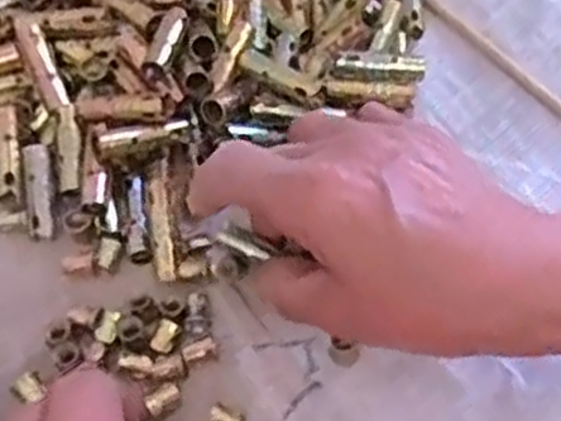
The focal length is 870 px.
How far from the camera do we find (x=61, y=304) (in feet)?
1.208

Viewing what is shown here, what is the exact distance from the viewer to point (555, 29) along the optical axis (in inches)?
16.09

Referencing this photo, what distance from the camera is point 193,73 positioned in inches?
15.29

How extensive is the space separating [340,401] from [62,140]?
163 millimetres

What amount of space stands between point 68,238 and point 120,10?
0.106 metres

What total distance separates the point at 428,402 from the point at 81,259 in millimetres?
151

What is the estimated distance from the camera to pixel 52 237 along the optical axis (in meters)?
0.379

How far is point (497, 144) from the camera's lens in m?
0.392

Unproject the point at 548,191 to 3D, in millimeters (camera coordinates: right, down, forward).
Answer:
(119, -8, 373)

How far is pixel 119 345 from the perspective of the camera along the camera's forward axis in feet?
1.135

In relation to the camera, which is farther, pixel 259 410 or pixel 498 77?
pixel 498 77

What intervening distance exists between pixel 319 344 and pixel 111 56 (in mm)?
162

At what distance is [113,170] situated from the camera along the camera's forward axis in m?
0.386

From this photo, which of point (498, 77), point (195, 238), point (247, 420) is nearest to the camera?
point (247, 420)

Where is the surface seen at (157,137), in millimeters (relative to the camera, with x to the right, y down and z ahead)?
(-51, -31, 377)

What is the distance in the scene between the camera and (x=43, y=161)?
0.382 metres

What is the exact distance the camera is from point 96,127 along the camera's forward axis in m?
0.386

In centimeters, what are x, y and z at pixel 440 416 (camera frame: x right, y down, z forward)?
(6.1, 7.9, 32.8)

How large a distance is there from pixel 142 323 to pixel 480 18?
217mm

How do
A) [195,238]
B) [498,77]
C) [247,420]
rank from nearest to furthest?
[247,420], [195,238], [498,77]

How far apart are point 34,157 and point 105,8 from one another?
0.254 ft

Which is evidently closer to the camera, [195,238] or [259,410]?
[259,410]
